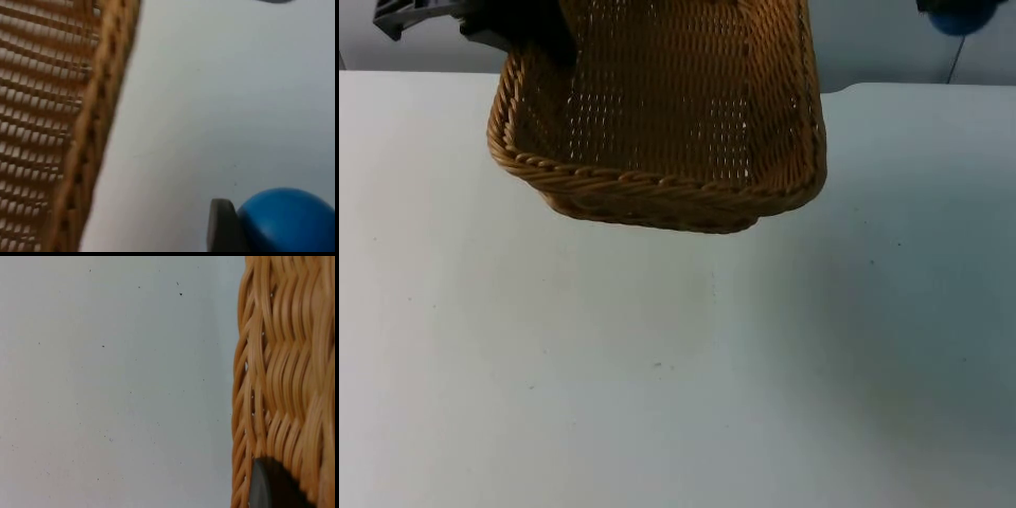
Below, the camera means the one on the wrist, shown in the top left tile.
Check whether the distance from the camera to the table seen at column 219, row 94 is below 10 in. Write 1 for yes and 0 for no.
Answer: 0
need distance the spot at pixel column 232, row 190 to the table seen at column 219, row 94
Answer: About 5 in
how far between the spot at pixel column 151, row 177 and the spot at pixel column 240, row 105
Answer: About 5 in
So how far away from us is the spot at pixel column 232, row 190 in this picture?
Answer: About 14 in
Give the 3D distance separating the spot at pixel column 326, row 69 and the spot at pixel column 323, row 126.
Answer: About 3 in
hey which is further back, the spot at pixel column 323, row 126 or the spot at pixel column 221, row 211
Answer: The spot at pixel column 323, row 126
